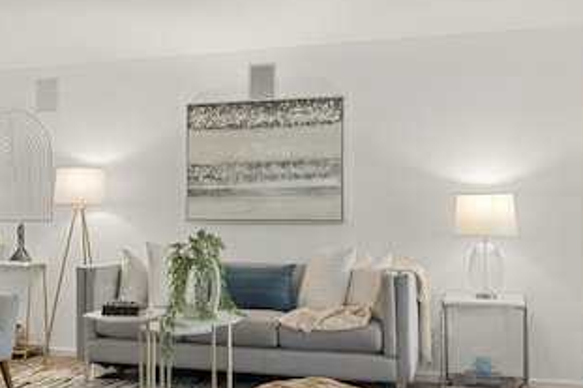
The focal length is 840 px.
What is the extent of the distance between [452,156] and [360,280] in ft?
3.63

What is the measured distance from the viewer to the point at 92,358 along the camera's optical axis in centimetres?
570

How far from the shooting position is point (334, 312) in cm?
539

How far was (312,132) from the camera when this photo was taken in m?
6.19

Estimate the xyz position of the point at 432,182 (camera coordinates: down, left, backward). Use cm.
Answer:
(-8, -97, -600)

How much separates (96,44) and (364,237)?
7.80ft

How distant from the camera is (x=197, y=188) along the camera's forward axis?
6414 mm

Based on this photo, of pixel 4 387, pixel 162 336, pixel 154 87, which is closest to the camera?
pixel 162 336

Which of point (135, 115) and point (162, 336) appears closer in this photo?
point (162, 336)

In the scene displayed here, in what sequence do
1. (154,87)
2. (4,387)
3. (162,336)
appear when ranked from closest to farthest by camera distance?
(162,336) → (4,387) → (154,87)

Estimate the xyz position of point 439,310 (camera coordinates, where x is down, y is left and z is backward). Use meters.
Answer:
(0.80, -1.00, -5.89)

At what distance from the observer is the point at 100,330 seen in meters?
5.71

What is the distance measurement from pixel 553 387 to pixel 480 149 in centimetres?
164

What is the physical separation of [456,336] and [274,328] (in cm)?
127

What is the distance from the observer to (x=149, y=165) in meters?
6.56

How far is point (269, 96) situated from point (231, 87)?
31cm

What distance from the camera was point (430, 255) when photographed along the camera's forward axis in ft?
19.6

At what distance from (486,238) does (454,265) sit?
28 centimetres

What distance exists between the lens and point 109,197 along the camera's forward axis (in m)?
6.64

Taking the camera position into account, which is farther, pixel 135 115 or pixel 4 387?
pixel 135 115

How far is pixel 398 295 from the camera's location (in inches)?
204

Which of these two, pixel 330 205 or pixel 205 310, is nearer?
pixel 205 310

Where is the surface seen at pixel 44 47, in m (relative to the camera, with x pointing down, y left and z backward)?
(-1.08, 1.83, -6.05)
